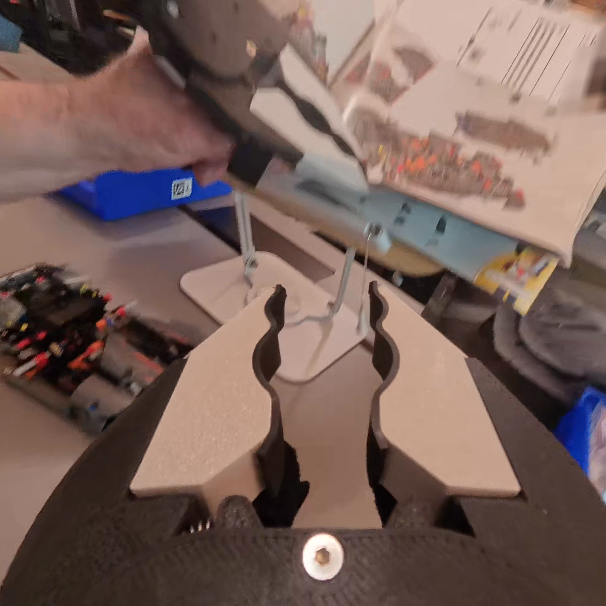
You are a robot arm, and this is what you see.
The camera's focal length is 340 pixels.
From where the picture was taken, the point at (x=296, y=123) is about 0.222 metres away.
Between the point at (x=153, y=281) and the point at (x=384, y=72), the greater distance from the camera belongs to the point at (x=153, y=281).
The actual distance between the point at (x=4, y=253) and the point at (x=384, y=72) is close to 0.465 metres.
